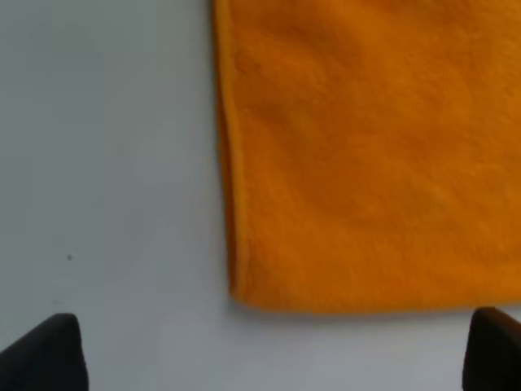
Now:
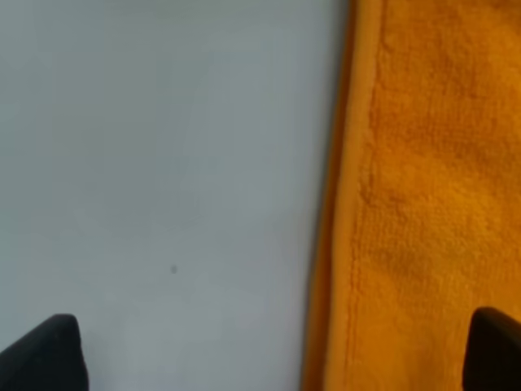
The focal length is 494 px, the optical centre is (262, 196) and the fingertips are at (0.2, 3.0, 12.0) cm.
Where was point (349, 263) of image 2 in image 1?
[236, 113]
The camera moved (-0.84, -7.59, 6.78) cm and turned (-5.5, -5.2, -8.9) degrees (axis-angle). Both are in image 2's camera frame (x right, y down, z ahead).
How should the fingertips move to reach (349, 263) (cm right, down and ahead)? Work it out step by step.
Match in image 1: (236, 113)
Lens distortion: small
With the camera's turn undone = (236, 113) rotated by (5.5, 5.2, 8.9) degrees = (298, 64)
Disparity in y = 64 - 263 = -199 px
Pixels from centre = 64 - 196 = -132 px
Depth = (focal length · move down - pixels from centre · move ahead) / disparity = (494 · (-7.59) - (-132) · 6.78) / (-199) = (-3749.46 - (-894.96)) / (-199) = -2854.5 / (-199) = 14.3 cm
Right of the camera = (x - centre x) · depth / focal length = (349 - 262) · 14.3 / 494 = 2.5 cm
Down from the camera = (y - centre y) · depth / focal length = (263 - 196) · 14.3 / 494 = 1.9 cm
From the fingertips = (right, down, depth) - fingertips = (2.5, 1.9, 14.3) - (0.2, 3.0, 12.0) = (2.3, -1.1, 2.3) cm
Between the fingers? no
